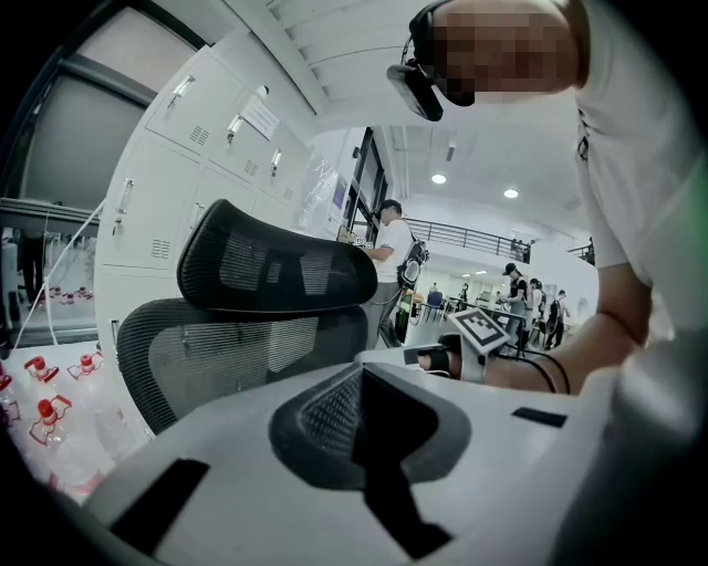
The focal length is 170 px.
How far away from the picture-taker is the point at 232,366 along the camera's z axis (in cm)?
20.7

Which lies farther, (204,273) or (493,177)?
(493,177)

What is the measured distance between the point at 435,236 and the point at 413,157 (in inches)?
111.52

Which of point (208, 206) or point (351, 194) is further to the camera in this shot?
point (351, 194)

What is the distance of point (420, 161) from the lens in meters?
4.44

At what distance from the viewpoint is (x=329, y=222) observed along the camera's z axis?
7.163ft

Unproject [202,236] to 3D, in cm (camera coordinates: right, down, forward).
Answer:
(-14.9, -4.6, 12.6)

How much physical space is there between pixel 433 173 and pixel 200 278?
6.55 meters

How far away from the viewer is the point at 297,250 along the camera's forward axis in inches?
11.58

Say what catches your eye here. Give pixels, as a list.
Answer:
- black mesh office chair (259, 304)

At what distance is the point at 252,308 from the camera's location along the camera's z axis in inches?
7.82

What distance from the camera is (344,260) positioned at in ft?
1.22

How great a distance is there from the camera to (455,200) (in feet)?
18.19

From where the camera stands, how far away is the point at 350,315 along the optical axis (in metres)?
0.46

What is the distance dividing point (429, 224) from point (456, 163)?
233.9cm

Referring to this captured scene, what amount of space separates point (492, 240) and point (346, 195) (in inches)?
233.19

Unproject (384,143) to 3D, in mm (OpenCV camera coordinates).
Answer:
(760, -3758, 3676)

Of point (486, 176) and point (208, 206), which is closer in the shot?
point (208, 206)
